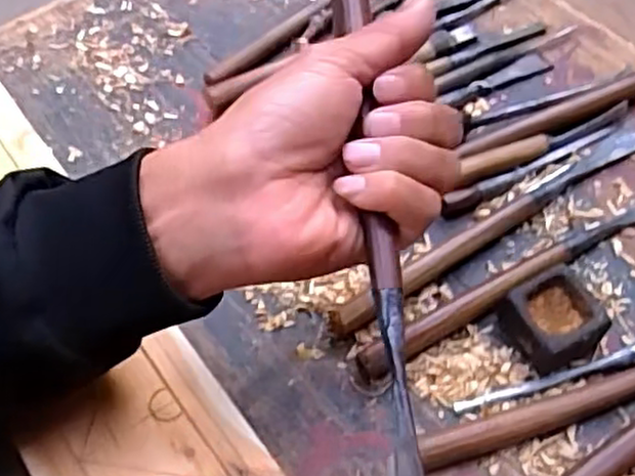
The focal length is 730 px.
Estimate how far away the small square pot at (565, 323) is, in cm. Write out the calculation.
Opposite edges: (521, 284), (585, 359)
True size ≈ 5.7 cm
Size in the image = sqrt((585 - 521)^2 + (359 - 284)^2) = 99 px
Distance from the camera = focal length * true size / size in the image = 730 * 5.7 / 99 = 42.0 cm
